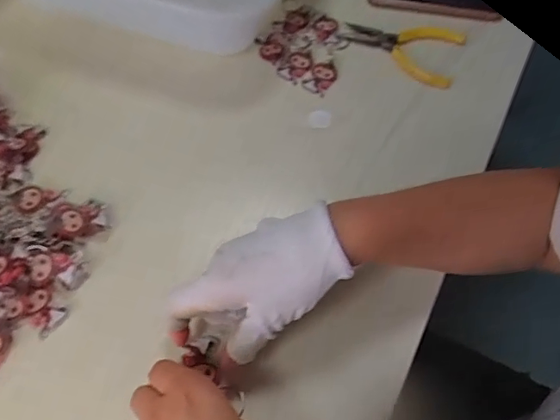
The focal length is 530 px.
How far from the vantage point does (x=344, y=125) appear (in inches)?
19.70

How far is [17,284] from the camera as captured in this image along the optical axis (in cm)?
39.4

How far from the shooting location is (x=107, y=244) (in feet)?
1.411

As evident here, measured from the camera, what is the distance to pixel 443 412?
1.674ft

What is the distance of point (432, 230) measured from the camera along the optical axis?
0.354m

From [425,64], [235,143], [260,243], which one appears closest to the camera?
[260,243]

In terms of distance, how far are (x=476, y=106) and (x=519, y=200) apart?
0.600 feet

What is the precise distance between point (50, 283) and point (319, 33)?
13.98 inches

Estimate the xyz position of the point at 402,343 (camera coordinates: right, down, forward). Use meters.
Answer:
(0.087, 0.095, 0.377)

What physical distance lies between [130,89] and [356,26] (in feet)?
0.790

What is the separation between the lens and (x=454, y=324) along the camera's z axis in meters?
0.584

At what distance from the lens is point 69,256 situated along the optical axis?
0.399 m

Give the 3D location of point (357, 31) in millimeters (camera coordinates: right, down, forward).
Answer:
(79, -184, 549)

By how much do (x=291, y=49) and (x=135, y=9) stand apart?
0.155 metres

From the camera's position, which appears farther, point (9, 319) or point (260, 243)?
point (9, 319)

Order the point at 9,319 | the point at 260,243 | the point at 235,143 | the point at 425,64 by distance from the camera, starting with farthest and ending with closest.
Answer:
the point at 425,64 → the point at 235,143 → the point at 9,319 → the point at 260,243

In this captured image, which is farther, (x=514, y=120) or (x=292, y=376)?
(x=514, y=120)

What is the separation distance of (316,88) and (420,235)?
0.726 ft

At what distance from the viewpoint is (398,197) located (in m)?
0.370

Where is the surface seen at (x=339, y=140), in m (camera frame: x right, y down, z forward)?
(0.055, -0.065, 0.500)

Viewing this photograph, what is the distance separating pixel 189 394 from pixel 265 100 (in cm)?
29.9

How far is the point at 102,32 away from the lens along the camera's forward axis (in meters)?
0.497

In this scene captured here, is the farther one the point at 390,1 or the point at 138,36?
the point at 390,1
